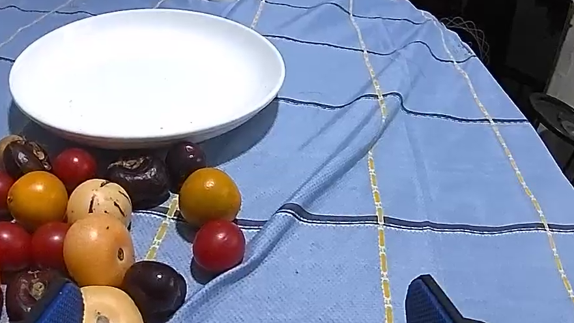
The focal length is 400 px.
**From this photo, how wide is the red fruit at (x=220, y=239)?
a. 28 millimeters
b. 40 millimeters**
a

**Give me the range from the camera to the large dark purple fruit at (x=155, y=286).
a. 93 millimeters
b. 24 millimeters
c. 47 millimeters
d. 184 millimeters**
d

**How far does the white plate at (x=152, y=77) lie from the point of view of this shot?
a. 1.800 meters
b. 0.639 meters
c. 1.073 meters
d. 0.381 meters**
d

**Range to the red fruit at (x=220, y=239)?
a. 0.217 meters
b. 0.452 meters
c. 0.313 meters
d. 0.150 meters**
a

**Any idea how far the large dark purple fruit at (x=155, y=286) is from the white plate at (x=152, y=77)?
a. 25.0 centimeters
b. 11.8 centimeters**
a

